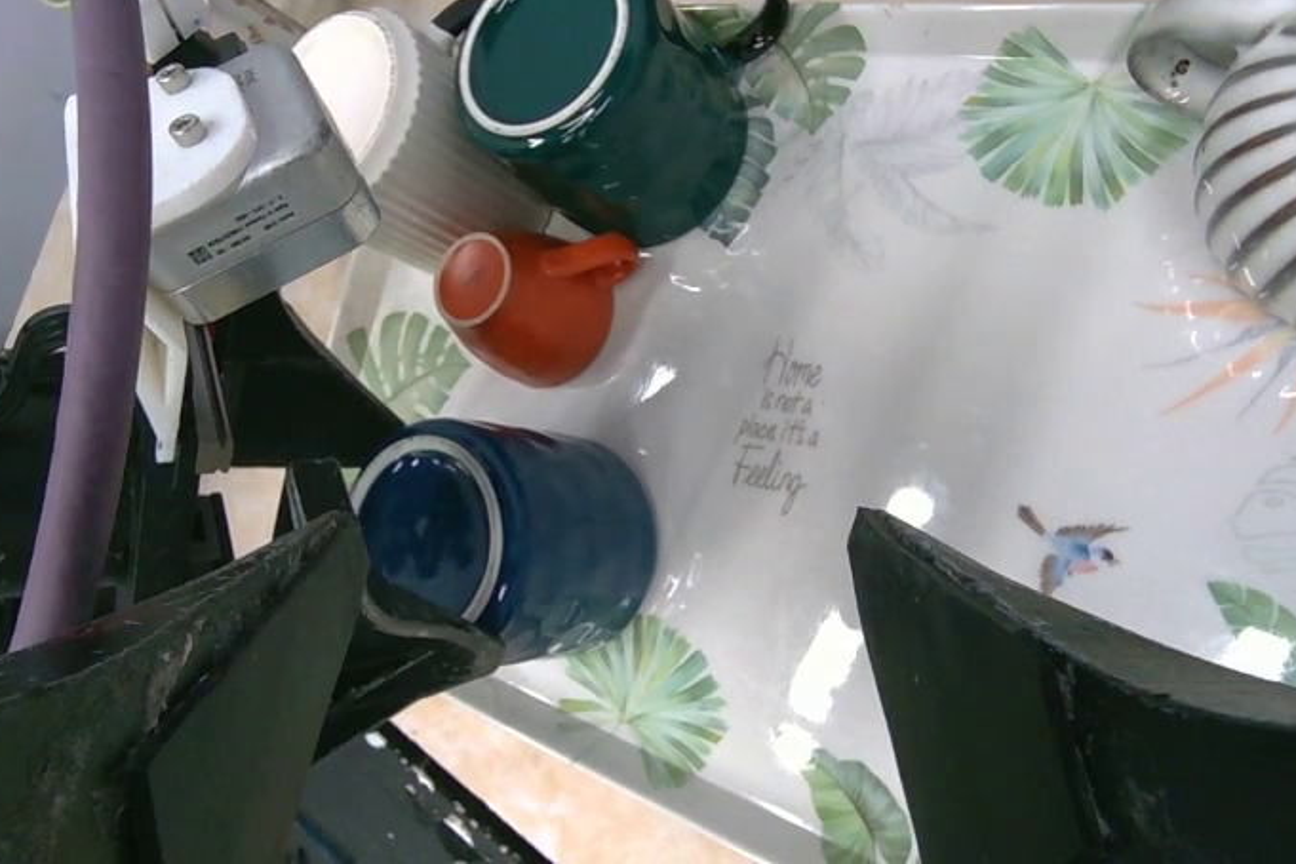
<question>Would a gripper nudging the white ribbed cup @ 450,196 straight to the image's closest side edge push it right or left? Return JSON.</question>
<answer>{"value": "left"}</answer>
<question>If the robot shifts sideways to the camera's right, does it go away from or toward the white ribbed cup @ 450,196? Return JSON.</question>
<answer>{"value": "away from"}</answer>
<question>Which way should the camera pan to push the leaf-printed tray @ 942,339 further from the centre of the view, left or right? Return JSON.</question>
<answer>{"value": "left"}</answer>
